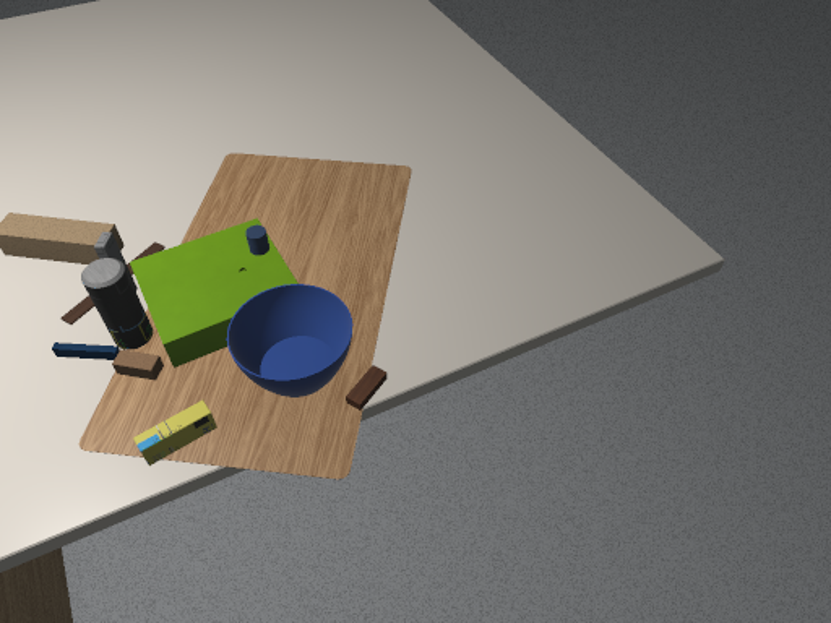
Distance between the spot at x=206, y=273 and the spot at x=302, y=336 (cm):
16.8 cm
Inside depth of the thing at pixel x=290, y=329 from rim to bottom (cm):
7.5 cm
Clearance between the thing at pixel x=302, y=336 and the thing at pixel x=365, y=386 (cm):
2.8 cm
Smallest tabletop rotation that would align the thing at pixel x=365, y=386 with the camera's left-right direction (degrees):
57 deg
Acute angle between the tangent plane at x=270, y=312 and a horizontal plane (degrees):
71 deg
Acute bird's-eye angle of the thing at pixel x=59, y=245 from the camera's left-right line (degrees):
9 deg
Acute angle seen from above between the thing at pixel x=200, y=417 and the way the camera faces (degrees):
53 deg
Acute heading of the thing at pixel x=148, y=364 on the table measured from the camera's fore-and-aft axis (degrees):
79 deg
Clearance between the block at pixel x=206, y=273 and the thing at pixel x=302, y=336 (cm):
1.1 cm
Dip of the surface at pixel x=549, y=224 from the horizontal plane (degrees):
0 deg
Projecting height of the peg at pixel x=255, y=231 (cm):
3.4 cm
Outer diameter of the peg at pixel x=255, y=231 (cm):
2.9 cm
